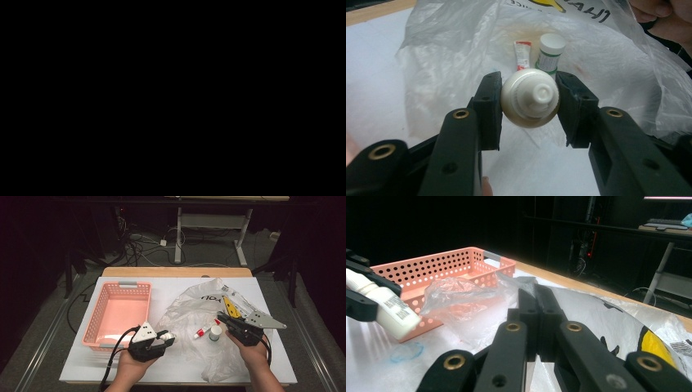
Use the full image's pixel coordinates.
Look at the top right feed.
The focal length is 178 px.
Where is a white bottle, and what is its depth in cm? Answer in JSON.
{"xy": [530, 98], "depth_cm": 8.5}
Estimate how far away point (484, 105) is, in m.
0.08
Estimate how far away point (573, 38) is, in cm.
37.2
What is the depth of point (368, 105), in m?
0.23
